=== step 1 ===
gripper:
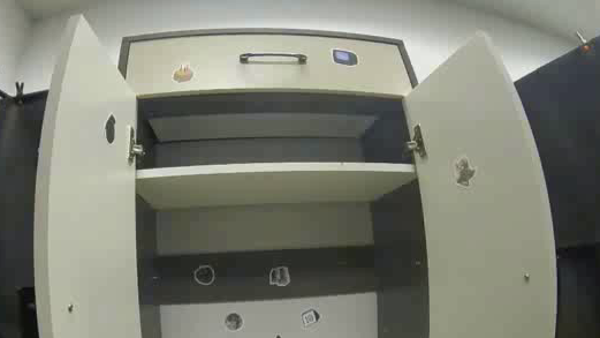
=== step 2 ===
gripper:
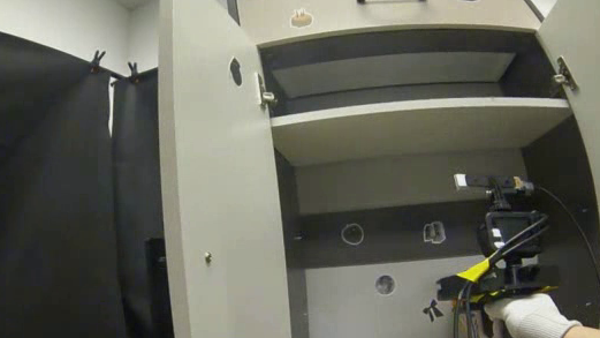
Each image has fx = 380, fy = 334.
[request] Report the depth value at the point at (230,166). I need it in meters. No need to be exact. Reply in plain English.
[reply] Looking through the camera, the point at (230,166) is about 0.35 meters away.
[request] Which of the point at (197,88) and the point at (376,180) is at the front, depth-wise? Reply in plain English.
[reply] Between the point at (197,88) and the point at (376,180), the one that comes first in depth is the point at (197,88).
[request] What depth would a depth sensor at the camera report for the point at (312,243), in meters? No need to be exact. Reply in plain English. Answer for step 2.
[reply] The estimated depth of the point at (312,243) from the camera is 0.75 meters.
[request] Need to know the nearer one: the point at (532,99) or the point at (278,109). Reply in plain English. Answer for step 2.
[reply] Measured from the camera, the closer of the point at (532,99) and the point at (278,109) is the point at (532,99).
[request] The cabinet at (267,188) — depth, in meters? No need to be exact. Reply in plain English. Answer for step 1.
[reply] Along the camera's viewing axis, the cabinet at (267,188) is 0.69 meters out.
